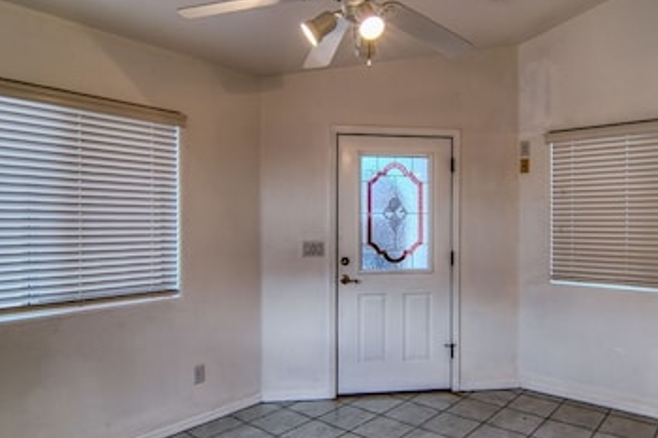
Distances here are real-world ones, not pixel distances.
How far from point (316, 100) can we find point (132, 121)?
1.24m

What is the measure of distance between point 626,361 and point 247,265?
2.81 m

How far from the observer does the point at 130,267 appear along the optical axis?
303 centimetres

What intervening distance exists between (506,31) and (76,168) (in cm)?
291

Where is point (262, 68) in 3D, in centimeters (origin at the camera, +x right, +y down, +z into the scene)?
(-44, -109, 339)

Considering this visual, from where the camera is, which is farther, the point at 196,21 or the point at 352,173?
the point at 352,173

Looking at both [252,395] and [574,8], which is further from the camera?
[252,395]

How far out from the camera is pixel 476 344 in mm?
3413

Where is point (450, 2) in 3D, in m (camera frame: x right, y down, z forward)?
(0.74, -1.28, 2.57)

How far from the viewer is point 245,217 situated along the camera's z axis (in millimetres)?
3488

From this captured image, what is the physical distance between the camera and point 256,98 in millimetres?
3549

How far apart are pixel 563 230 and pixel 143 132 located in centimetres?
296

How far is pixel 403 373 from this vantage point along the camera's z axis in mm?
3470

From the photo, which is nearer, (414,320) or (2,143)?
(2,143)

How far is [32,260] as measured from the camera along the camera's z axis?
269 cm

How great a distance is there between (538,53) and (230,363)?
3.28 metres

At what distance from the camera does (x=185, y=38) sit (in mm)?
2945

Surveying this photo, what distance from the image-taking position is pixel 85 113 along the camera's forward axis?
285 centimetres

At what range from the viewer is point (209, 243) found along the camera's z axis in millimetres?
3319

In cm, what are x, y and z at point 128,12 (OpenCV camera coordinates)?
(-103, -111, 264)

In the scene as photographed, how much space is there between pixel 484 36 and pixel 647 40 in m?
1.09
